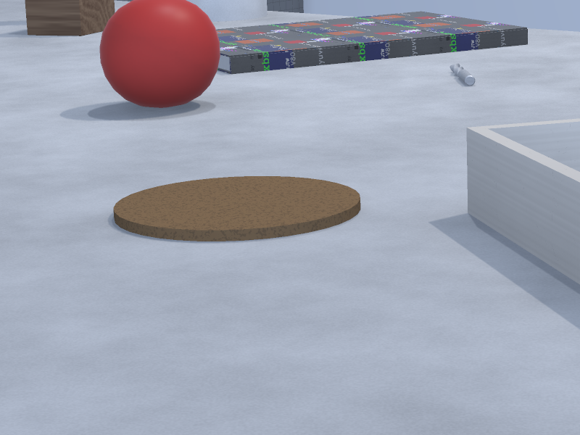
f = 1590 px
> What distance is the coaster at (x=237, y=208) from the camera at? Tell me briefly.
Around 581 mm.
> Between the spot at (x=481, y=31) and the book at (x=357, y=40), how far is it? Answer in a sentence.
I get 83 mm.
> Quick sanity check: the book at (x=357, y=40) more than 700 mm out from the camera? Yes or no?
yes
> Judging by depth only, is the spot at (x=481, y=31) nearer to the viewer than the spot at (x=549, y=351)? Yes or no?
no
